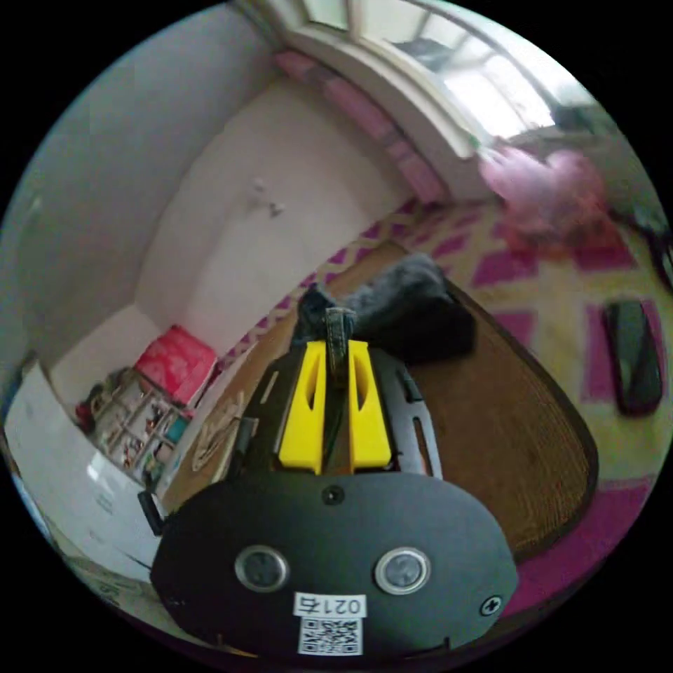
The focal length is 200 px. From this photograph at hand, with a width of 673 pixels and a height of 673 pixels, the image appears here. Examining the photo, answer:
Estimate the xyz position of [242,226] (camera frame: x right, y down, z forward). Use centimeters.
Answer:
(-119.2, -141.5, 205.7)

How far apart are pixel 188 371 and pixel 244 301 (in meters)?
1.60

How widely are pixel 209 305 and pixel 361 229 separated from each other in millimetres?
2456

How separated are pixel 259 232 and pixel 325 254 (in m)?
0.87

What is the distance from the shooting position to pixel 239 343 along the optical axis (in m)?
3.10

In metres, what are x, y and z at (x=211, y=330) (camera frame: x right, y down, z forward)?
(-2.170, -0.195, 2.981)

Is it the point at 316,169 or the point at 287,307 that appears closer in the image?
the point at 316,169

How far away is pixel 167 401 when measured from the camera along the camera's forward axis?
2.54 meters

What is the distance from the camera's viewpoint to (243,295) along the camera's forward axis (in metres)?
2.60

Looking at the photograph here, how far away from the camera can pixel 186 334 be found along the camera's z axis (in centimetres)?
303.0

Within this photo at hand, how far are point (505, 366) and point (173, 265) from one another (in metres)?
3.72

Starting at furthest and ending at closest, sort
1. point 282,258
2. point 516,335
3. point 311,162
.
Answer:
point 282,258
point 311,162
point 516,335

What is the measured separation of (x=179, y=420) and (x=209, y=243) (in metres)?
2.89

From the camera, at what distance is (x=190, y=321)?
2880 millimetres

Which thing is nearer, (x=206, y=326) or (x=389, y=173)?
(x=389, y=173)

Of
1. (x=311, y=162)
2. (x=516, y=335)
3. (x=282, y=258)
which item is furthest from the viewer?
(x=282, y=258)

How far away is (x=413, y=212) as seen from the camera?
1.79m

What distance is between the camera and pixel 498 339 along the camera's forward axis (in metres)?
0.35

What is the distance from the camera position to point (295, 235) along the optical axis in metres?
2.12

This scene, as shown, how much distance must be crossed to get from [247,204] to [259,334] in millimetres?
1836

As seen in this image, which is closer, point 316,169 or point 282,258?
point 316,169

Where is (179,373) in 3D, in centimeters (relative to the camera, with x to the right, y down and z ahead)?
(-265.5, 51.3, 266.5)

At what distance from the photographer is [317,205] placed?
1905 mm
